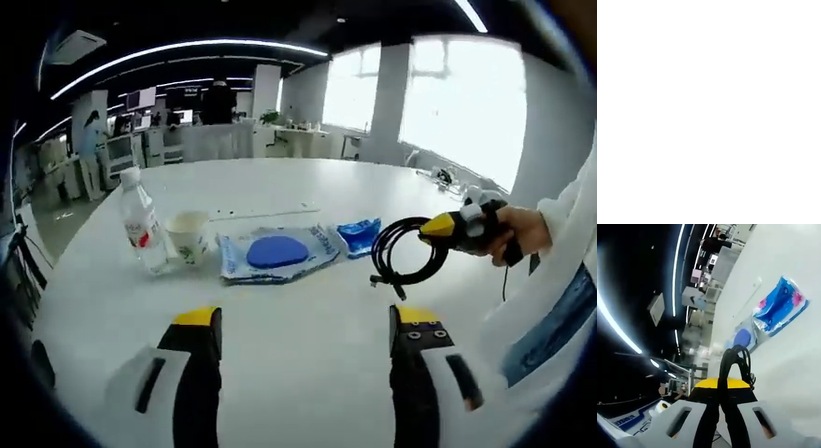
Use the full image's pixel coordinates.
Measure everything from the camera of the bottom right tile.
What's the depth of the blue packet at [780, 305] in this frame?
The distance from the camera to the blue packet at [780, 305] is 166 millimeters.
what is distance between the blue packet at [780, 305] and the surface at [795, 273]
From the blue packet at [780, 305] to the surface at [795, 273] it is 94 millimeters.
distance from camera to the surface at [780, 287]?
In camera coordinates, the surface at [780, 287] has a depth of 138 millimeters.
